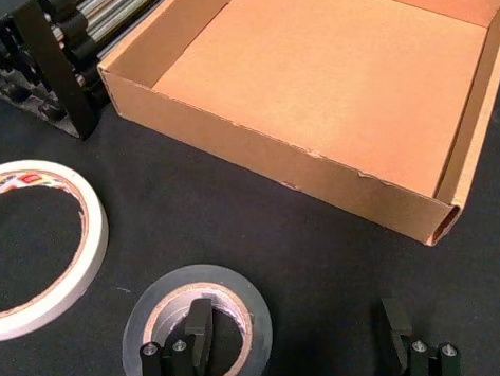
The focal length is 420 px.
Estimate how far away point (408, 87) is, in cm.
27.2
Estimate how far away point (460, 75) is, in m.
0.281
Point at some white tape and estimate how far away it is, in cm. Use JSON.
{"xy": [15, 249], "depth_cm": 20.7}
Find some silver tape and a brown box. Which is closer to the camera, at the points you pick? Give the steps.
Silver tape: pixel (256, 301), depth: about 18.0 cm
Brown box: pixel (290, 173), depth: about 21.7 cm
Comparison: 18.0 < 21.7
Closer: silver tape
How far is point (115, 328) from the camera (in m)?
0.186
